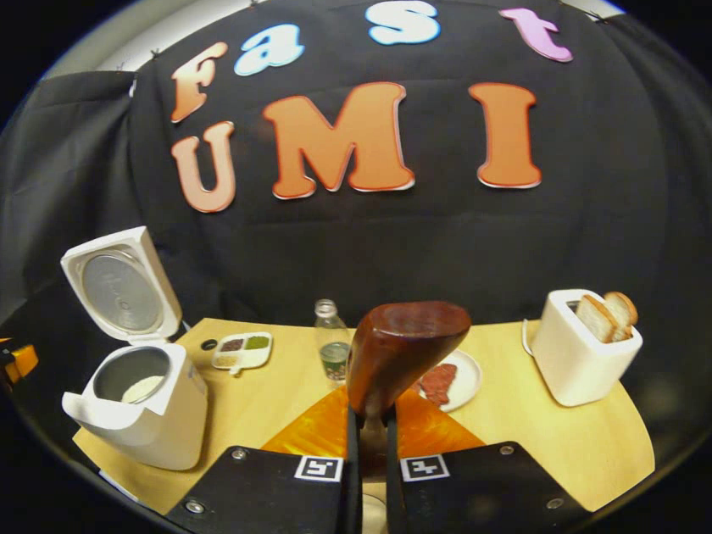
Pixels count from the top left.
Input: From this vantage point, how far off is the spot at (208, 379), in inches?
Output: I'd say 22 in.
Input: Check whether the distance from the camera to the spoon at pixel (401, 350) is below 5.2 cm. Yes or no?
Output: no
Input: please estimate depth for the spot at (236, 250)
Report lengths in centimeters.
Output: 84 cm, roughly.
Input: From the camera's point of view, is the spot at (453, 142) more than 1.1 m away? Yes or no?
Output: no
